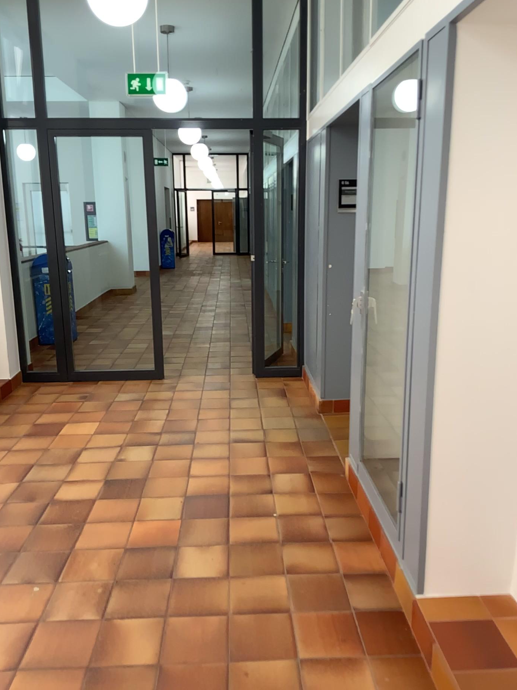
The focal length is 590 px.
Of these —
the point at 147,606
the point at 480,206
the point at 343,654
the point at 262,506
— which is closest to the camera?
the point at 480,206

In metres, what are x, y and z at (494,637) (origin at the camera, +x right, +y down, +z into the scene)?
(0.82, 1.02, 2.09)

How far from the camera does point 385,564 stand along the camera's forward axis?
268 cm

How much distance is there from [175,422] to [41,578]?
1.96m

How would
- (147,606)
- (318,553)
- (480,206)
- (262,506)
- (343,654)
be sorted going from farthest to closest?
1. (262,506)
2. (318,553)
3. (147,606)
4. (343,654)
5. (480,206)

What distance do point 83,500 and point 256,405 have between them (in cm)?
184

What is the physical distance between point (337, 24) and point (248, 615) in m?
3.05

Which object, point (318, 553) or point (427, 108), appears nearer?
point (427, 108)

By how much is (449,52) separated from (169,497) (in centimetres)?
255

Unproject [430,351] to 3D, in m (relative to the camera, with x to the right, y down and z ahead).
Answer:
(0.61, 0.03, 2.12)

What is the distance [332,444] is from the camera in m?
4.08

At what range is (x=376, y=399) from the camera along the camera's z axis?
349cm

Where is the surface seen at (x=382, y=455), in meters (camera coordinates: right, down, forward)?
(0.72, 0.64, 3.45)

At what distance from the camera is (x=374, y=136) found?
3.16 meters

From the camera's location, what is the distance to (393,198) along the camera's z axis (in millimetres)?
3224

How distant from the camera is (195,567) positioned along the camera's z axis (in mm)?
2688

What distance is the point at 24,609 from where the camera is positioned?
2401 millimetres

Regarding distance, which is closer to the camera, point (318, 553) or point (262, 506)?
point (318, 553)

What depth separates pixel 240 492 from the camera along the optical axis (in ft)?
11.1

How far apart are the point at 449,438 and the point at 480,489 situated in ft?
0.81

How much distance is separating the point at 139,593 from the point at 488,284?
186cm

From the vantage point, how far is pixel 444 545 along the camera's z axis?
2301 millimetres

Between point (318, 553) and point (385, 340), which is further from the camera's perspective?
point (385, 340)
